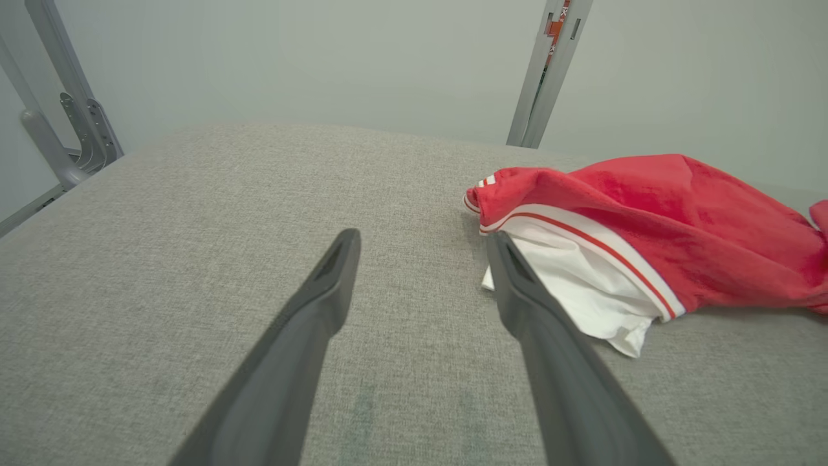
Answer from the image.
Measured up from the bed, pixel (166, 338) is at 0 millimetres.
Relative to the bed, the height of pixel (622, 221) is 46 millimetres.
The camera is 165 millimetres above the bed.
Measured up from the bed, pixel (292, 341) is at 101 millimetres.
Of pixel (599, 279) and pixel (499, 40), pixel (499, 40) is higher.
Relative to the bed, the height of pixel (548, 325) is 103 millimetres.
